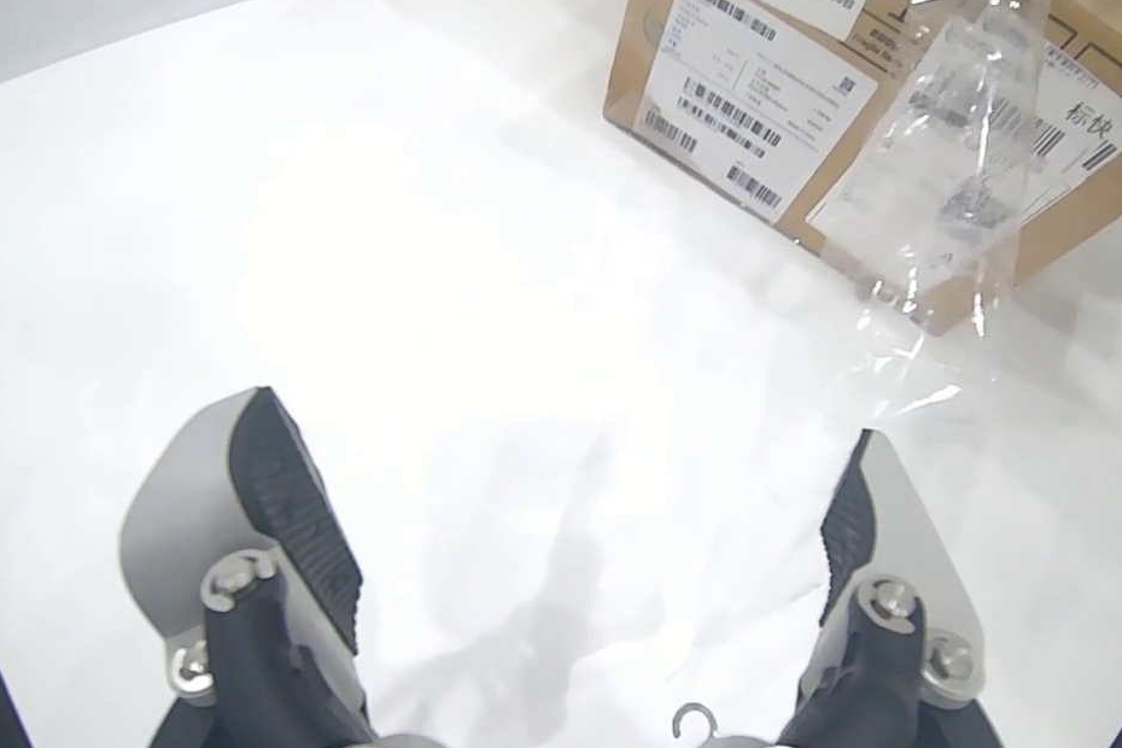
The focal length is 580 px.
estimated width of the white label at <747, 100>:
10.0 cm.
